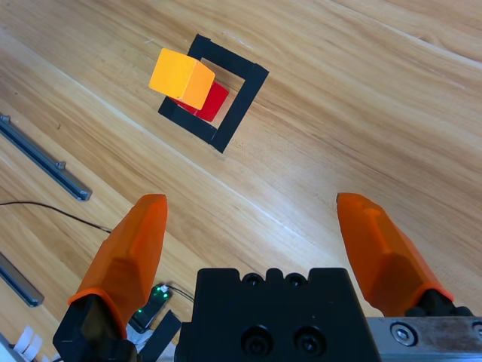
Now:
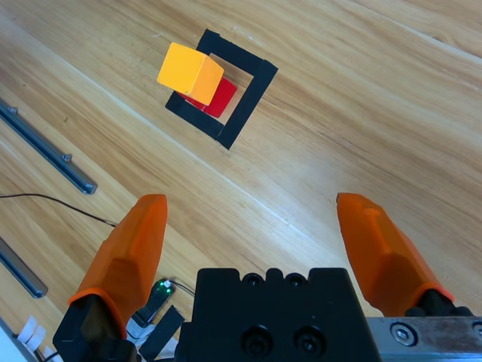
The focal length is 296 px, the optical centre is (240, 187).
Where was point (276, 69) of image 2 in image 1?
[267, 72]
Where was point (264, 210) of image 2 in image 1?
[259, 212]
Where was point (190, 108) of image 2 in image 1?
[183, 113]
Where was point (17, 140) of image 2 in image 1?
[10, 148]
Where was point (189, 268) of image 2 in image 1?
[186, 273]
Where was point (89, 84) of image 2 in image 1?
[82, 91]
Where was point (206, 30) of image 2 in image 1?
[197, 35]
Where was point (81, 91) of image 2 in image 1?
[74, 98]
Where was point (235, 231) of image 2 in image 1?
[230, 234]
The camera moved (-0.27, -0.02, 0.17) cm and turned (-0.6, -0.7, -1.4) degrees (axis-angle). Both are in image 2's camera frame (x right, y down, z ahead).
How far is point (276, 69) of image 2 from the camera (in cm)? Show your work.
In image 1: (267, 72)
Lens distortion: small
Corrected for the turn = (267, 72) rotated by (0.6, 0.7, 1.4) degrees = (274, 69)
Parallax in x = 274 − 276 = -2 px, too small to triangulate
Estimated depth ≈ 31.4 cm
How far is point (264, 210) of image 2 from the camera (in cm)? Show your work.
In image 1: (259, 212)
Lens distortion: small
Corrected for the turn = (259, 212) rotated by (0.6, 0.7, 1.4) degrees = (262, 209)
Parallax in x = 262 − 264 = -2 px, too small to triangulate
Estimated depth ≈ 32.4 cm
